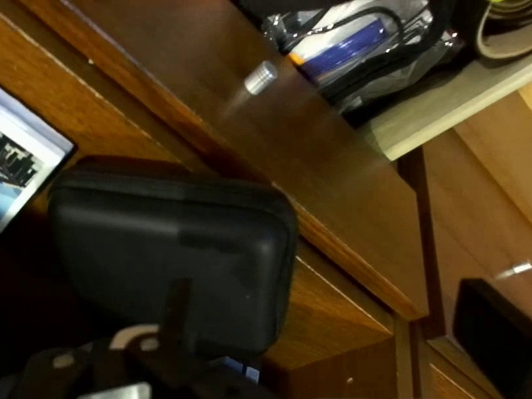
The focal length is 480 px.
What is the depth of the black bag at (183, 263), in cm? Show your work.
True span: about 12.3 cm
Edge pixels: (56, 245), (290, 278)
Span in the image = sqrt((290 - 56)^2 + (278 - 245)^2) = 236 px
Depth = focal length * true span / span in the image = 480 * 12.3 / 236 = 25.0 cm
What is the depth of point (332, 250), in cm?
29.1
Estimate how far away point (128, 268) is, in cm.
25.3
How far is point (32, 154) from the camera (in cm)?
24.7
